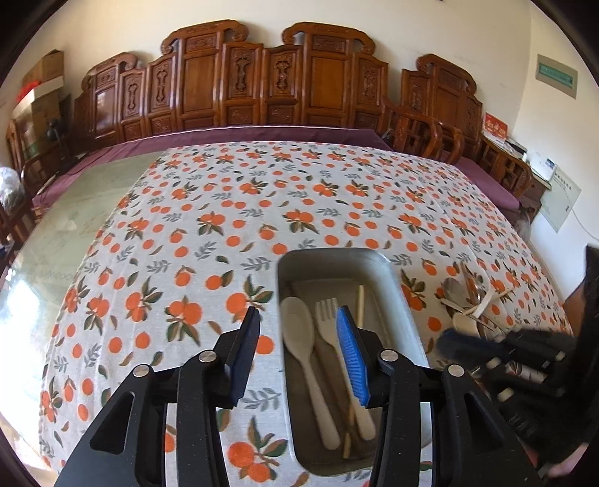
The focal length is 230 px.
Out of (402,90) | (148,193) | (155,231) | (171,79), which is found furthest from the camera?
(402,90)

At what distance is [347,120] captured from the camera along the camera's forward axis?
3.641ft

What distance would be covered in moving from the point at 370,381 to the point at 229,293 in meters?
0.217

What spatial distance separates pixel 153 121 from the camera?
38.90 inches

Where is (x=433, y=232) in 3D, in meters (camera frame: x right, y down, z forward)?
(0.245, -0.040, 0.370)

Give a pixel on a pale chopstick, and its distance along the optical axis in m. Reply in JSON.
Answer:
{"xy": [360, 305], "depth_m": 0.254}

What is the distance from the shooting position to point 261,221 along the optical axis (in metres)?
0.350

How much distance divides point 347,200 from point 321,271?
0.652 ft

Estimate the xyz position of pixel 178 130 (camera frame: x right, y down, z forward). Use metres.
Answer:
(-0.693, -0.715, 1.048)

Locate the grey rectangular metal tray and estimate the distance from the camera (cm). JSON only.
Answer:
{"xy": [393, 285], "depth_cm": 22.5}

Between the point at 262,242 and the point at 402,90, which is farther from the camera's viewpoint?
the point at 402,90

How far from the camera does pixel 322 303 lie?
23.8cm

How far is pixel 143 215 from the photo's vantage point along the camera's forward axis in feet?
1.134

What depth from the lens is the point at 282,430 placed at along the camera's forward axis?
16.1 centimetres

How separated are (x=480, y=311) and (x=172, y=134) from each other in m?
1.418

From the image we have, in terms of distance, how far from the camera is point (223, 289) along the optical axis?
0.858 ft

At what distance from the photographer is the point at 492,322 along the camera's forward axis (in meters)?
0.243

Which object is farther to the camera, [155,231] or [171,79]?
[171,79]

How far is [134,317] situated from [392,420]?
0.282 meters

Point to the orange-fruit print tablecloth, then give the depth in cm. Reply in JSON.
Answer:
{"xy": [232, 209], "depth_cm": 36.5}
